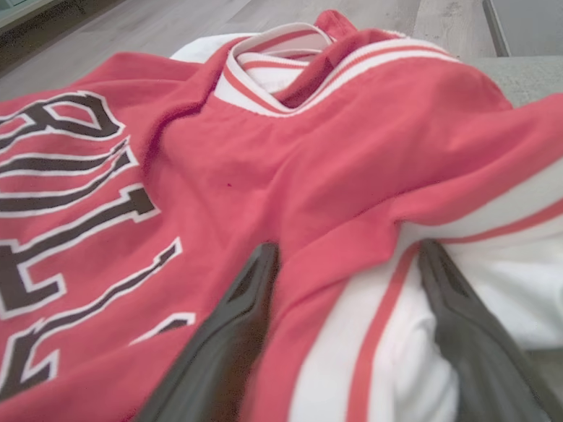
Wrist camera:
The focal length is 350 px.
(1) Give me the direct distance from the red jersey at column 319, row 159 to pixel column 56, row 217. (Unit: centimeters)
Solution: Around 10.6 cm.
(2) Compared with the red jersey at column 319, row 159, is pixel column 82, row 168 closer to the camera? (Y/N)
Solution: N.
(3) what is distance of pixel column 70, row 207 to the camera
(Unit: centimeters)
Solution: Around 14.9 cm.
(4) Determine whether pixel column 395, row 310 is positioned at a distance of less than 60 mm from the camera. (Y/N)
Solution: N.
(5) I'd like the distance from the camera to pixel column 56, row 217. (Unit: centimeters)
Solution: Around 14.8 cm.
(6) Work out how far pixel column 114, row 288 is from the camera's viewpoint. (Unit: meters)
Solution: Around 0.127 m.
